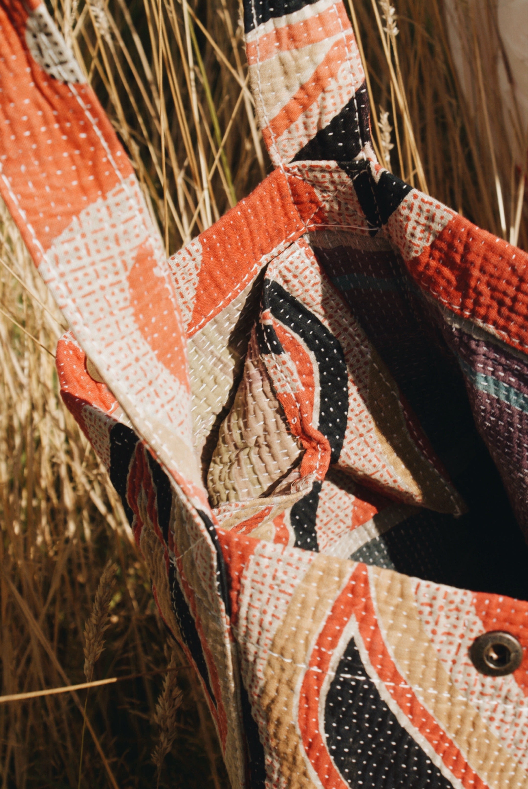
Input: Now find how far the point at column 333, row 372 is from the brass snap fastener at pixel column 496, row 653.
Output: 157 millimetres
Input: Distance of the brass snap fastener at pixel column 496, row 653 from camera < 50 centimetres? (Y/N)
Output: Y
